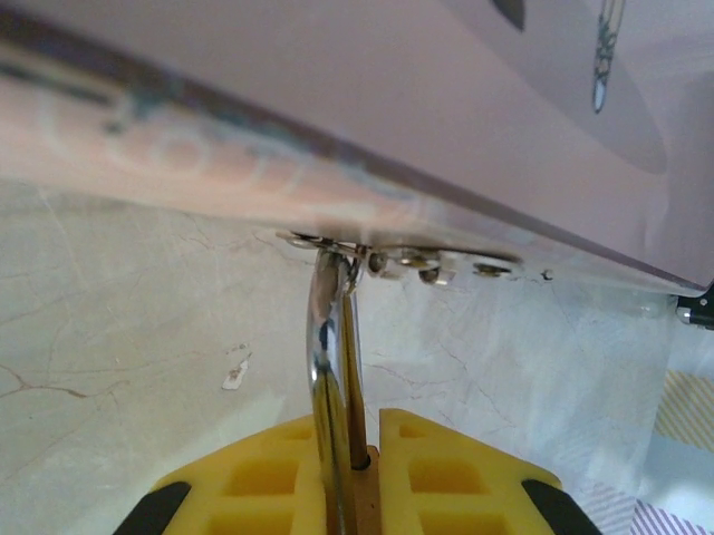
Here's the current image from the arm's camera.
pixel (237, 275) range from camera ... 4.6 inches
pixel (286, 350) range from camera ... 5.2 inches
pixel (116, 463) range from camera ... 4.0 inches
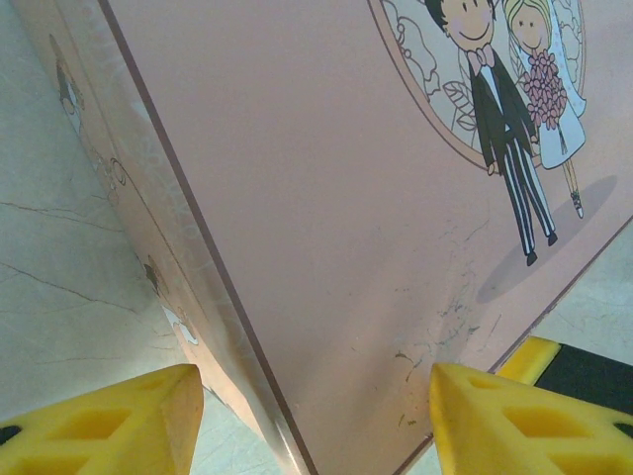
pixel (159, 160) range from camera ... 2.6 inches
pixel (544, 104) range from camera ... 5.0 inches
pixel (549, 230) range from camera ... 4.9 inches
